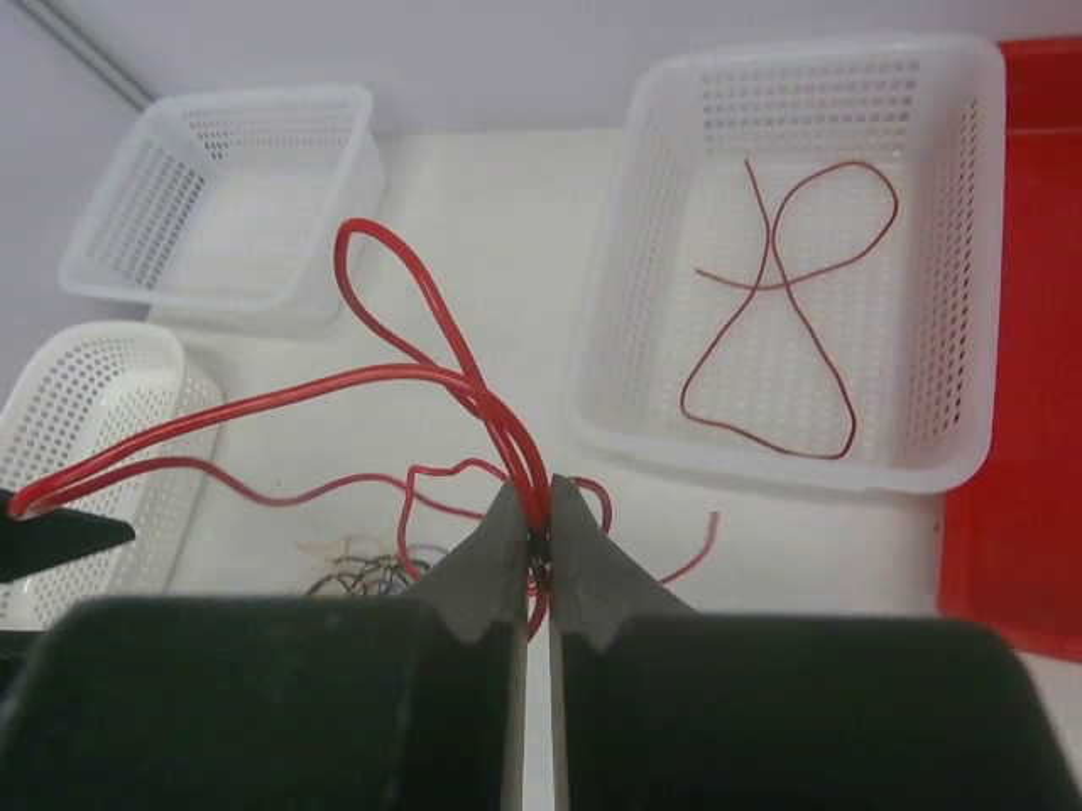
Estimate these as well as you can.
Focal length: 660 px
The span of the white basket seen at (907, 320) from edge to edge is 27.2 cm.
